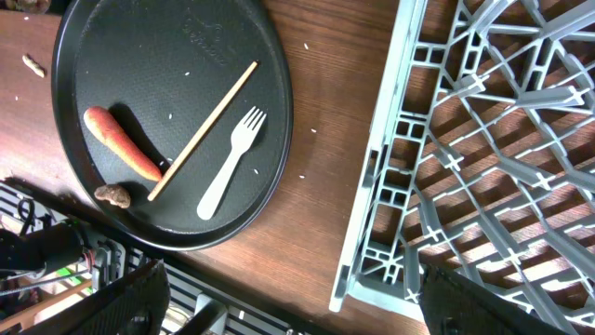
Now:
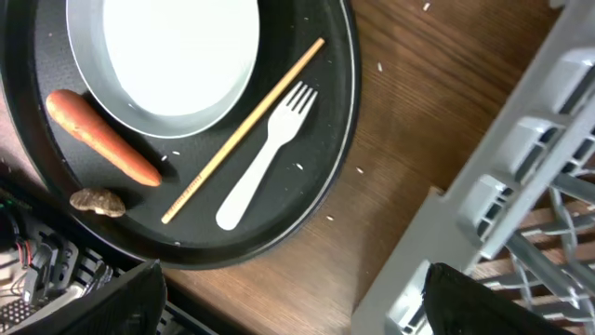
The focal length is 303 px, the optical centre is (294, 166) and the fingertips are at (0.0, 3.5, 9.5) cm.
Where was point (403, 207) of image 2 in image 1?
[354, 152]
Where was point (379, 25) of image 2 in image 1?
[297, 16]
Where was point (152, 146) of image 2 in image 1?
[153, 149]
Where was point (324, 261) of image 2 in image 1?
[307, 215]
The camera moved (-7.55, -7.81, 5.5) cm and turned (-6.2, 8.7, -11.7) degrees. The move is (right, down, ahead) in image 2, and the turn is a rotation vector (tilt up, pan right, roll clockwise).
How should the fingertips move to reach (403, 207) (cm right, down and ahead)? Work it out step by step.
In image 1: (354, 152)
Lens distortion: small
Corrected for the turn = (354, 152) rotated by (6.2, -8.7, 11.7) degrees = (313, 127)
Disparity in x = 313 - 403 = -90 px
Pixels from centre = 313 - 294 = 19 px
Depth = (focal length · move right - pixels from centre · move ahead) / disparity = (303 · (-7.55) - 19 · 5.5) / (-90) = (-2287.65 - 104.5) / (-90) = -2392.15 / (-90) = 26.6 cm
Right of the camera = (x - centre x) · depth / focal length = (403 - 294) · 26.6 / 303 = 9.6 cm
Down from the camera = (y - centre y) · depth / focal length = (207 - 166) · 26.6 / 303 = 3.6 cm
From the fingertips = (right, down, depth) - fingertips = (9.6, 3.6, 26.6) - (0.0, 3.5, 9.5) = (9.6, 0.1, 17.1) cm
Between the fingers? no
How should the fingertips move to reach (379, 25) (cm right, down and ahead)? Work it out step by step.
In image 1: (297, 16)
Lens distortion: small
Corrected for the turn = (297, 16) rotated by (6.2, -8.7, 11.7) degrees = (286, -28)
Disparity in x = 286 - 379 = -93 px
Pixels from centre = 286 - 294 = -8 px
Depth = (focal length · move right - pixels from centre · move ahead) / disparity = (303 · (-7.55) - (-8) · 5.5) / (-93) = (-2287.65 - (-44)) / (-93) = -2243.65 / (-93) = 24.1 cm
Right of the camera = (x - centre x) · depth / focal length = (379 - 294) · 24.1 / 303 = 6.8 cm
Down from the camera = (y - centre y) · depth / focal length = (25 - 166) · 24.1 / 303 = -11.2 cm
From the fingertips = (right, down, depth) - fingertips = (6.8, -11.2, 24.1) - (0.0, 3.5, 9.5) = (6.8, -14.7, 14.6) cm
Between the fingers? no
